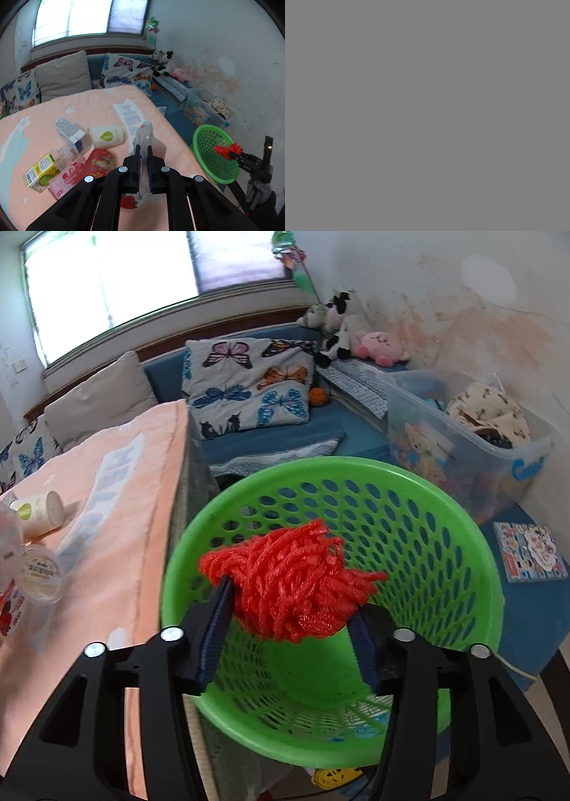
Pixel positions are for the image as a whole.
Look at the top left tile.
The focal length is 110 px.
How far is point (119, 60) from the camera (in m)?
1.010
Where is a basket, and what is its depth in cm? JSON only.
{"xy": [205, 140], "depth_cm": 47.0}
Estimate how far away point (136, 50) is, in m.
1.352
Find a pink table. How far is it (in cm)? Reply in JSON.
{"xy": [89, 106], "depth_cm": 40.1}
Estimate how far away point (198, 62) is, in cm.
95.0
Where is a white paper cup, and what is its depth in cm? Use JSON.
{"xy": [106, 135], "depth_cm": 24.8}
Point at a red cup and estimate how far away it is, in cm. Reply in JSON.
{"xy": [99, 163], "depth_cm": 18.6}
